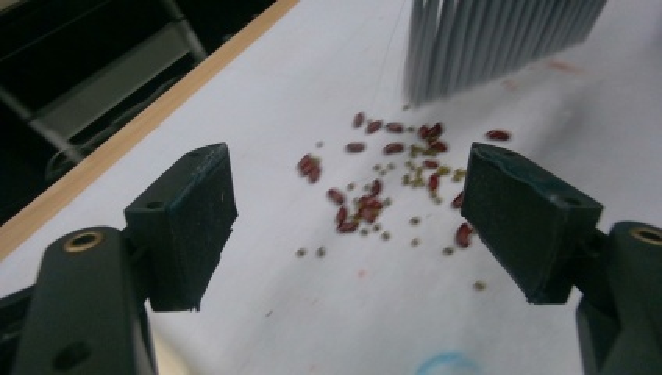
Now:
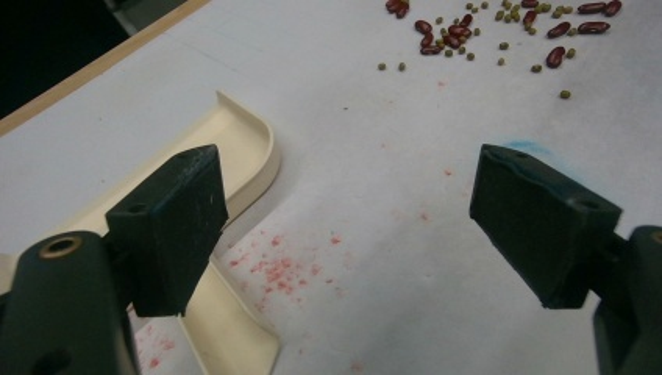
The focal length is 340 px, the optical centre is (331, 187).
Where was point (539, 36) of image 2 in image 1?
[445, 205]
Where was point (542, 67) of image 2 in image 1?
[454, 248]
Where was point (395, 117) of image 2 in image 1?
[321, 325]
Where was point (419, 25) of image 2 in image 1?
[332, 195]
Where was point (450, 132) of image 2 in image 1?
[377, 343]
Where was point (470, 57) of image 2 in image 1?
[385, 235]
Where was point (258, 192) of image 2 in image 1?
out of view
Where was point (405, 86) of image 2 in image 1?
[326, 279]
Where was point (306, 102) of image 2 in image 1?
[228, 305]
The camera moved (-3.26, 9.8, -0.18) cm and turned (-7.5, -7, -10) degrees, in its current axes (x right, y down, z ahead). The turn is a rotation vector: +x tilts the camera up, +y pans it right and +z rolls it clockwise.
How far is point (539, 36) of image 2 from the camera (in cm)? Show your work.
Match in image 1: (445, 205)
Lens distortion: small
With the camera's turn undone = (445, 205) rotated by (7.5, 7, 10) degrees = (492, 185)
Parallax in y = 185 - 36 = 149 px
Pixels from centre = 185 - 187 = -2 px
Depth = (focal length · move down - pixels from centre · move ahead) / parallax = (340 · 9.8 - (-2) · (-0.18)) / 149 = (3332 - 0.36) / 149 = 3331.64 / 149 = 22.4 cm
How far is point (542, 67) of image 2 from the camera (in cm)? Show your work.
Match in image 1: (454, 248)
Lens distortion: small
With the camera's turn undone = (454, 248) rotated by (7.5, 7, 10) degrees = (491, 230)
Parallax in y = 230 - 67 = 163 px
Pixels from centre = 230 - 187 = 43 px
Depth = (focal length · move down - pixels from centre · move ahead) / parallax = (340 · 9.8 - 43 · (-0.18)) / 163 = (3332 - (-7.74)) / 163 = 3339.74 / 163 = 20.5 cm
